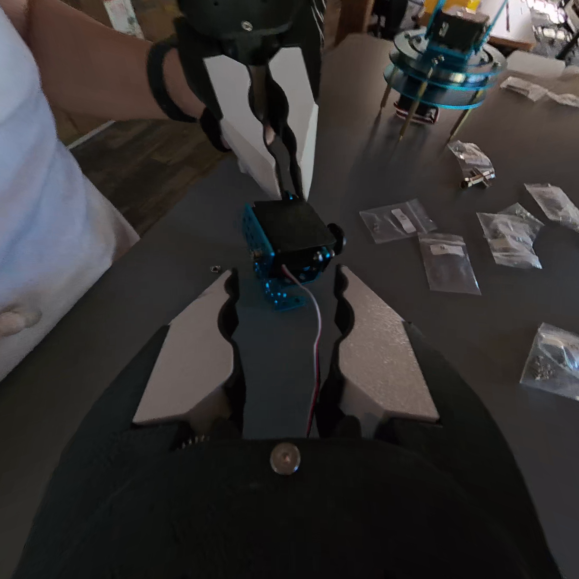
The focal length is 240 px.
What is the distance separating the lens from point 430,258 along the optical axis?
21.3 cm

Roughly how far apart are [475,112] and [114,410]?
52.3cm

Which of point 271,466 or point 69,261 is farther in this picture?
point 69,261

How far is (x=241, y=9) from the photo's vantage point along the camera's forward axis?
0.502 feet

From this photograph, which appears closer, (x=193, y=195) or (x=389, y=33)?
(x=193, y=195)

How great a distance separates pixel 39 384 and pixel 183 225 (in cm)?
14.3

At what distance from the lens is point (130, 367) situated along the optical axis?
0.075 m

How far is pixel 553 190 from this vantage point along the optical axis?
0.268m

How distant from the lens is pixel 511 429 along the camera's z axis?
0.150m

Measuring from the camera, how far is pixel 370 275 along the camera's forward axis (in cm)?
20.0

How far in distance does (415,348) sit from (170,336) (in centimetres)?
8.4

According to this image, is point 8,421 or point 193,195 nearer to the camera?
point 8,421

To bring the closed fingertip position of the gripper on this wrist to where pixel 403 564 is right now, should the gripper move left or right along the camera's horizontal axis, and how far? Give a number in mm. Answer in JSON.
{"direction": "right", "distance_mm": 19}

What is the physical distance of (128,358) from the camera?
0.155 meters

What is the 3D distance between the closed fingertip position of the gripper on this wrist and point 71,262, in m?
0.140

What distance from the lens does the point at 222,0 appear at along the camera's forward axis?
152mm

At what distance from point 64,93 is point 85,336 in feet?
0.850

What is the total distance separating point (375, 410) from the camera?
64 mm

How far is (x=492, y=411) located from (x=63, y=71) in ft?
1.487

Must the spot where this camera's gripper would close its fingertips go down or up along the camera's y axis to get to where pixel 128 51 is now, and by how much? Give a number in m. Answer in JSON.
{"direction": "up", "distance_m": 0.202}

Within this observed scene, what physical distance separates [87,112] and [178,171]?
173.7 cm

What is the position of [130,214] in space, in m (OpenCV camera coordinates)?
(-0.995, -0.468, 1.522)

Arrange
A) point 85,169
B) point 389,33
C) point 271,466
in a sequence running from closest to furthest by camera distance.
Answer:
1. point 271,466
2. point 85,169
3. point 389,33

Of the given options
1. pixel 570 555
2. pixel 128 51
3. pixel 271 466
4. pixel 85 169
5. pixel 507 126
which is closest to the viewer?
pixel 271 466

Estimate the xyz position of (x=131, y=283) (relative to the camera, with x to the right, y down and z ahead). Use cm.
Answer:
(-11.7, -0.4, 18.1)

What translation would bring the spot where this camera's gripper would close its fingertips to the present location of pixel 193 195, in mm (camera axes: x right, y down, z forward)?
(-90, -76, 78)

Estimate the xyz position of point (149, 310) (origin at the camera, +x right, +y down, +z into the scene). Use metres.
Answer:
(-0.099, 0.015, 0.172)
